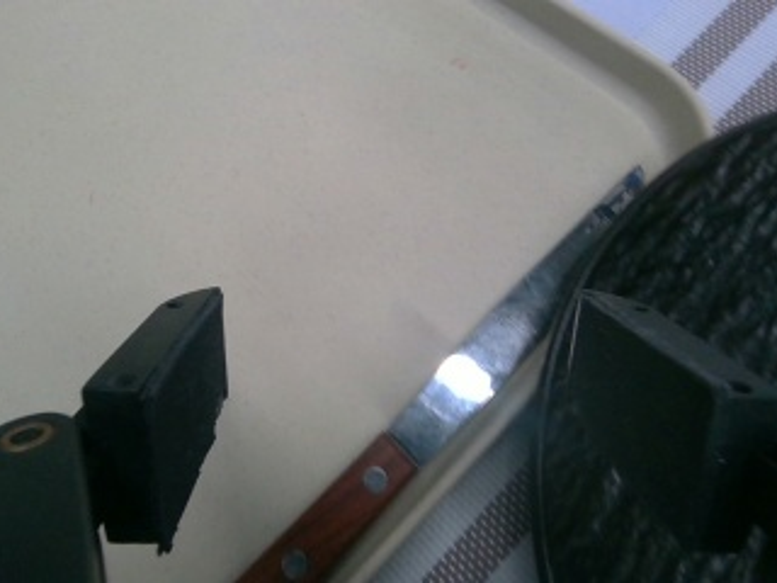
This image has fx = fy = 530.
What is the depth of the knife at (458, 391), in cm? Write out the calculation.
Actual size ≈ 1.4 cm
Edges: (437, 370), (477, 409)
Size in pixels = √((477 − 437)² + (409 − 370)²) = 56 px
Depth = focal length × actual size / size in pixels = 530 × 1.4 / 56 = 13.2 cm
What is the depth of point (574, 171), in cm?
15.9
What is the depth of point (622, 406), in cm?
8.2
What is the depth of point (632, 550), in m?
0.115
